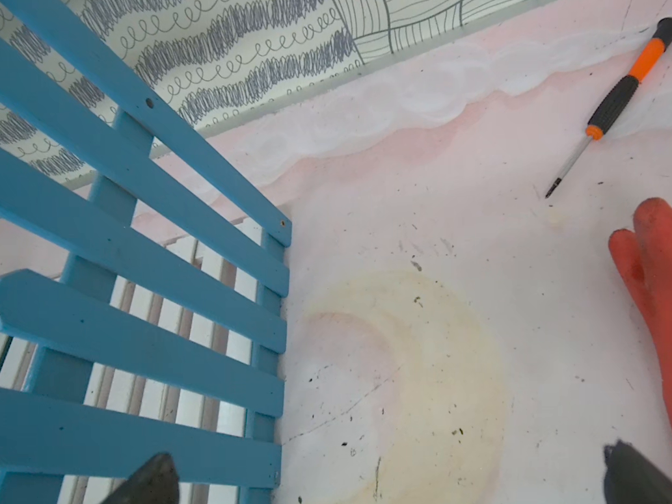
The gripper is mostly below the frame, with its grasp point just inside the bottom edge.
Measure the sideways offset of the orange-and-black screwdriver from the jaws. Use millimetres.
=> It comes to 147 mm right.
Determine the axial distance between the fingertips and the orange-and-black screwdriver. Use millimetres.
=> 224 mm ahead.
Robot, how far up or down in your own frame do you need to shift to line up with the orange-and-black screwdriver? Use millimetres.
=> That's 32 mm up, gripper frame.
